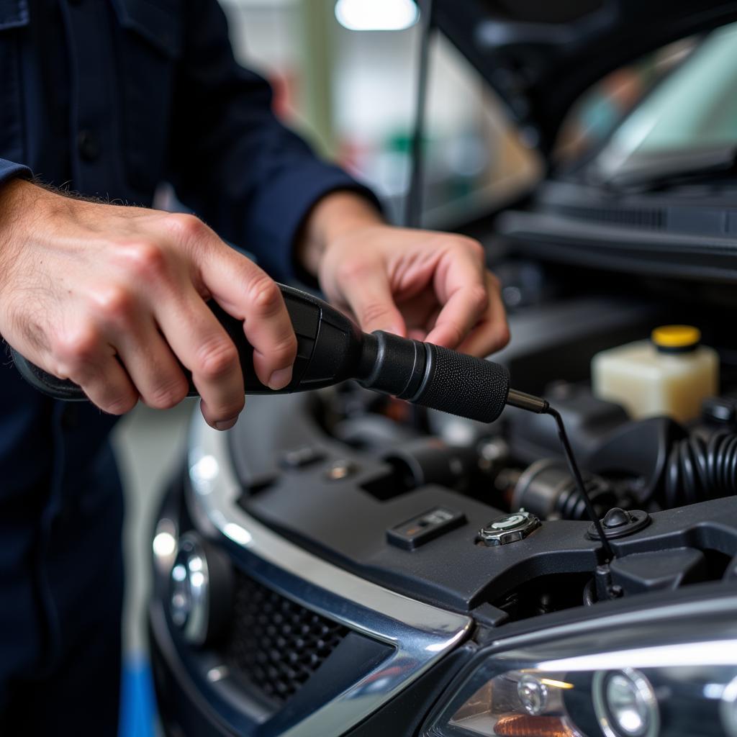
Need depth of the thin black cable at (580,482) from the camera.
62.7 centimetres
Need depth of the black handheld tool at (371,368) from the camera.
62.5 centimetres
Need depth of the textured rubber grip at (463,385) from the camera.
62.6 centimetres
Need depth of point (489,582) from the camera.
61.3 centimetres
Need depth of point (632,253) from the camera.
88.0 centimetres
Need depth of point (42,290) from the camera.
56.8 centimetres
